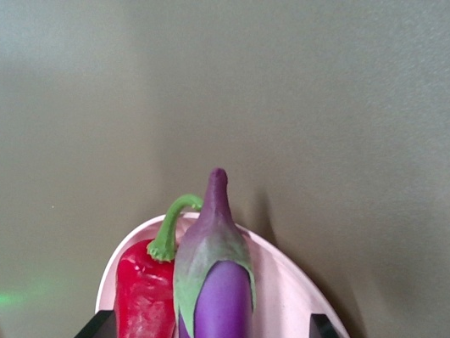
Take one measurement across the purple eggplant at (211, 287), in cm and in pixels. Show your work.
Physical size ≈ 3.6 cm
Opposite edges: (174, 288), (254, 287)
Size in the image = sqrt((254 - 174)^2 + (288 - 287)^2) = 80 px
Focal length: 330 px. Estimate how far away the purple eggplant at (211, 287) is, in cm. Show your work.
Depth = focal length * physical size / size in the image = 330 * 3.6 / 80 = 14.8 cm
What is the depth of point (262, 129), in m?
0.181
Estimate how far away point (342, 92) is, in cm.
15.5
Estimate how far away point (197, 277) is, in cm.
13.8
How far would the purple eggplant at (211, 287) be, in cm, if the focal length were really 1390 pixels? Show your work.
Depth = focal length * physical size / size in the image = 1390 * 3.6 / 80 = 62.5 cm
